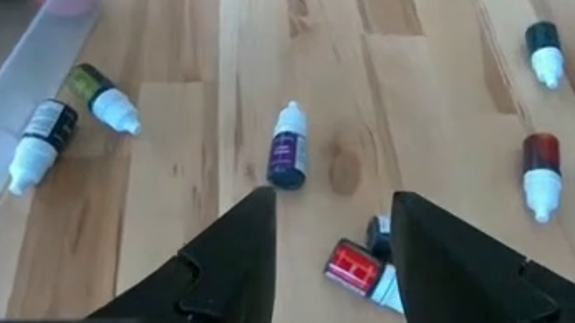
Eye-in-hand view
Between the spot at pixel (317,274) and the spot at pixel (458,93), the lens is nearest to the spot at pixel (317,274).
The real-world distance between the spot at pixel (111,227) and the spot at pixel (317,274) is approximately 10 centimetres.
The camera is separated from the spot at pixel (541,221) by 29 centimetres.
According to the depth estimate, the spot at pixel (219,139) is 30 centimetres from the camera.
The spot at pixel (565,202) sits 30 centimetres from the camera.
